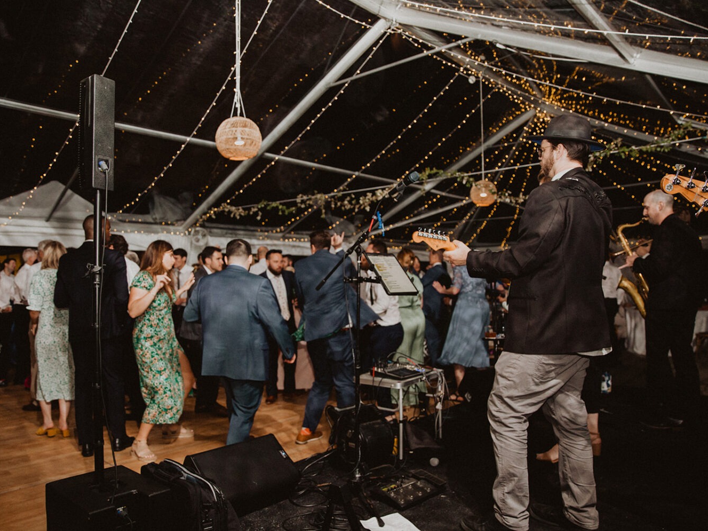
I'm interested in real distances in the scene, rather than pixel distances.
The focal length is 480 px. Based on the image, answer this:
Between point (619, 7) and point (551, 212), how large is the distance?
7.47ft

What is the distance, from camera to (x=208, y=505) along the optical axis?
6.68 ft

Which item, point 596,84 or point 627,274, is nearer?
point 596,84

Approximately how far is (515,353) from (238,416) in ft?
6.03

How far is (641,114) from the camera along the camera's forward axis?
20.0 feet

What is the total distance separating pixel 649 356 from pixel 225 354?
3510mm

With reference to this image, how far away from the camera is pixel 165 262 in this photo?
3492mm

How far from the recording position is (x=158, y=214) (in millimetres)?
7702

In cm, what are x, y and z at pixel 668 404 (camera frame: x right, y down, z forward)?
(267, 119, 421)

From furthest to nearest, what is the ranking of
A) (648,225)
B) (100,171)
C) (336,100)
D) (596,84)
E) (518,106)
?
1. (648,225)
2. (518,106)
3. (336,100)
4. (596,84)
5. (100,171)

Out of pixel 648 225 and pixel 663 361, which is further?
pixel 648 225

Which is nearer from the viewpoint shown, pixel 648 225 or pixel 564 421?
pixel 564 421

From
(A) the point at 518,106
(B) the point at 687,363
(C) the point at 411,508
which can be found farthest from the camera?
(A) the point at 518,106

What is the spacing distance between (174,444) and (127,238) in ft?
14.8

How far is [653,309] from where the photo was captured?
4024 mm

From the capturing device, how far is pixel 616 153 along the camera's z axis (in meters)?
6.91

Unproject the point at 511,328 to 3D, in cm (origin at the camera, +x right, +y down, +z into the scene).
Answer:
(71, 28, 220)

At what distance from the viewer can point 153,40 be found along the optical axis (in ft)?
16.5

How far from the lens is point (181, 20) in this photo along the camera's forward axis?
493 centimetres

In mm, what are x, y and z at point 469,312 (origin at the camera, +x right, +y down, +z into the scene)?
(1113, 453, 4709)

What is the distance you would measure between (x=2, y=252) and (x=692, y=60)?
10.0 m

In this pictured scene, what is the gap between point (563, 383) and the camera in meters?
2.19

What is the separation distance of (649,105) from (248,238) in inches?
254
